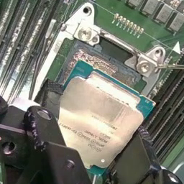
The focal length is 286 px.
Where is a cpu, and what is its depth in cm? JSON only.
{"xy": [101, 126], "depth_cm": 14.7}
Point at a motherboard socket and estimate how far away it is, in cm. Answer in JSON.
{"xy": [107, 63], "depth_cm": 19.5}
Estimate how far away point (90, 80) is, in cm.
13.9
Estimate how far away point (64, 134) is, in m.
0.15
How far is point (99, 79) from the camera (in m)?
0.14
